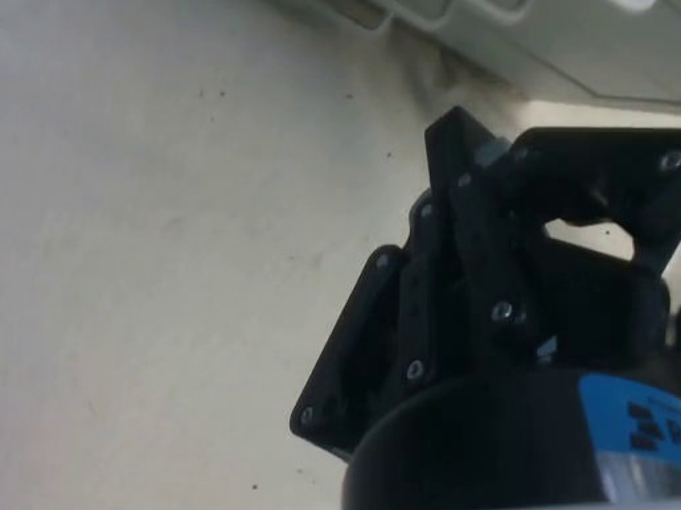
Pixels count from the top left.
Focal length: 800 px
How far away from the viewer does point (199, 42) sit, in cm? Round it. -> 49 centimeters
How far away from the viewer does point (25, 293) sit, in cm? Round it. -> 50 centimeters
How far away from the viewer does point (296, 497) sit, in cm? Round it. -> 58 centimeters
How far away from the viewer does point (128, 377) sit, in cm? Round it. -> 52 centimeters
How far away from the viewer does point (296, 218) sit, in cm? Round it. -> 53 centimeters
How far away from the viewer does point (202, 373) sit, in cm? Round it. -> 54 centimeters
How far is point (128, 377) located from point (296, 497), in cm? Round it. -> 15 centimeters
Camera-to-point (9, 131) range, in cm? Round it. -> 47 centimeters
